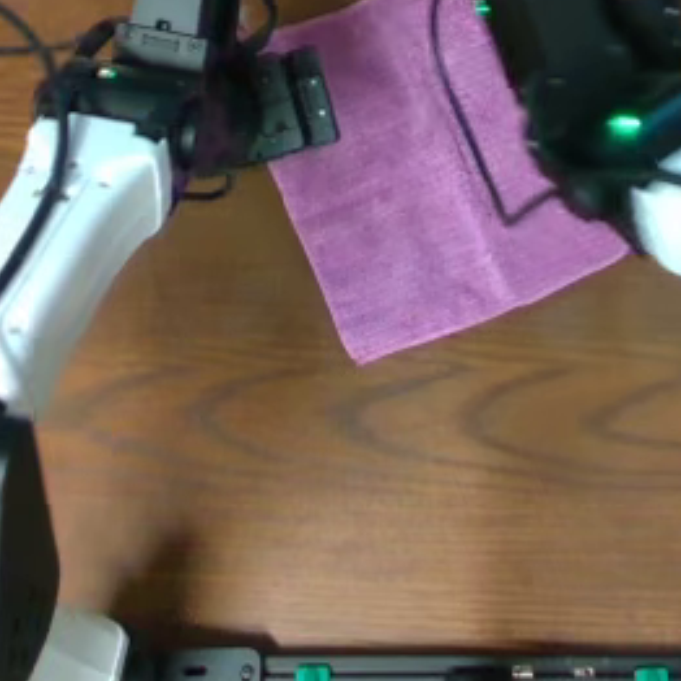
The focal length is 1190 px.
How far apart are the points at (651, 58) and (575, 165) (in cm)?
17.3
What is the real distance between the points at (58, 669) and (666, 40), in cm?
48.5
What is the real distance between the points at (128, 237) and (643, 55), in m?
0.334
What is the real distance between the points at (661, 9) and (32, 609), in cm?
46.9
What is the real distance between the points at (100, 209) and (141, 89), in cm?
8.7
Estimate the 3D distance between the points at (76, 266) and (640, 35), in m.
0.371
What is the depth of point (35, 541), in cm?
46.2
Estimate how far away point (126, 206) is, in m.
0.553
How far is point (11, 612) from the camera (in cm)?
45.1
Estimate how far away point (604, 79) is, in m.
0.615
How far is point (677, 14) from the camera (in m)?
0.730
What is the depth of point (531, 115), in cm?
64.1
